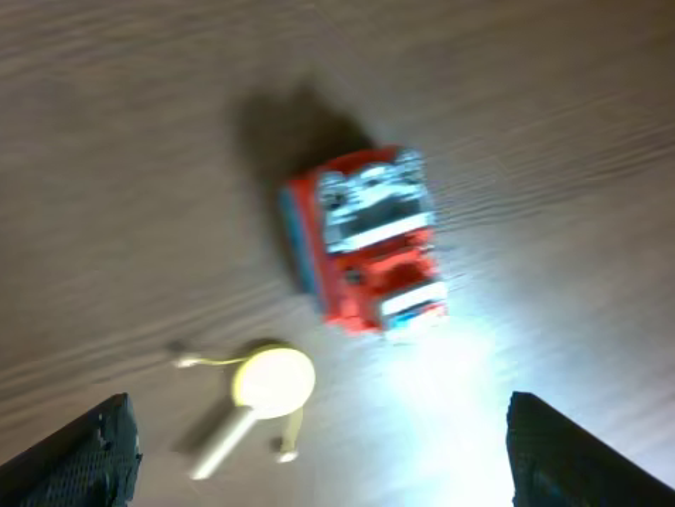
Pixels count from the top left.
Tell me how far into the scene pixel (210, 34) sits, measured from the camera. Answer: Roughly 9.2 in
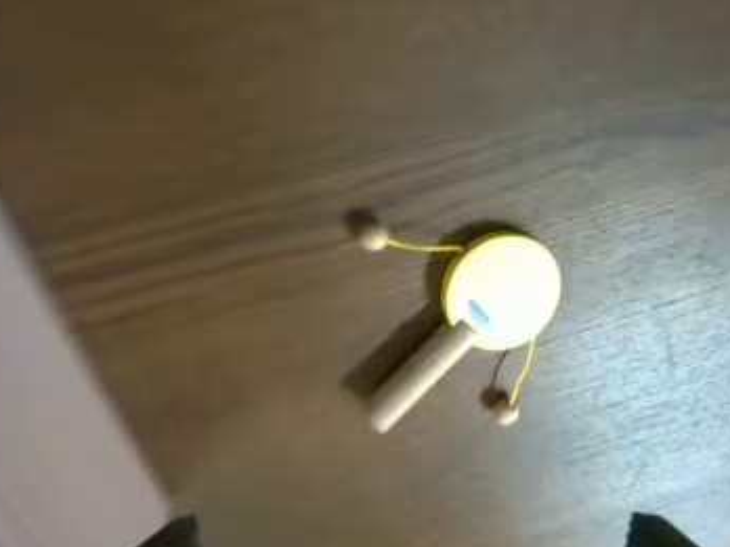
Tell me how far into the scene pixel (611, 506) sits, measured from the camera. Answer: Roughly 13.4 in
